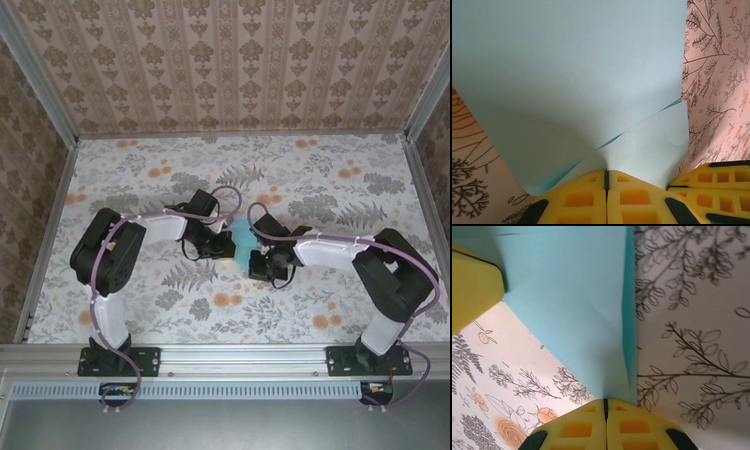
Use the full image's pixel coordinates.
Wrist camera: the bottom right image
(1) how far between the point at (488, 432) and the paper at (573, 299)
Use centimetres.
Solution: around 17.0 cm
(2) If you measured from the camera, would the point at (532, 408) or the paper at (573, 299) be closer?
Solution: the paper at (573, 299)
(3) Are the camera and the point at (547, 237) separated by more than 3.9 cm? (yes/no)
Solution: yes
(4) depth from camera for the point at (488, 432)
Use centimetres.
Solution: around 17.3 cm
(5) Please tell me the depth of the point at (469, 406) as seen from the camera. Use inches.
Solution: around 6.6 in
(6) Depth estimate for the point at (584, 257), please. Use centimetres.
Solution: around 6.8 cm
